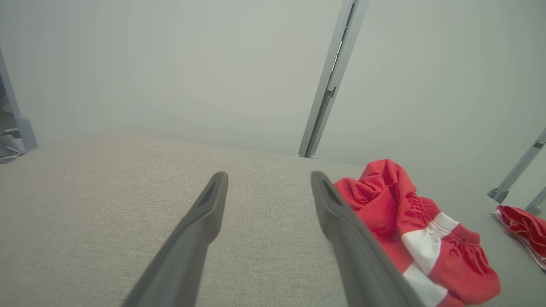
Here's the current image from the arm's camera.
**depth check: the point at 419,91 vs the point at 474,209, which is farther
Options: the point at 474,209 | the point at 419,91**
the point at 419,91

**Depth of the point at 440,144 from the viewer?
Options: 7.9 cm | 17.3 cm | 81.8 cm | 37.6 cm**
81.8 cm

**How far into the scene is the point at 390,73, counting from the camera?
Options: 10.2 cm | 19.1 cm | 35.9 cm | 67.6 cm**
67.6 cm

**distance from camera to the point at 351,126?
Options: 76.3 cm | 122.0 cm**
76.3 cm

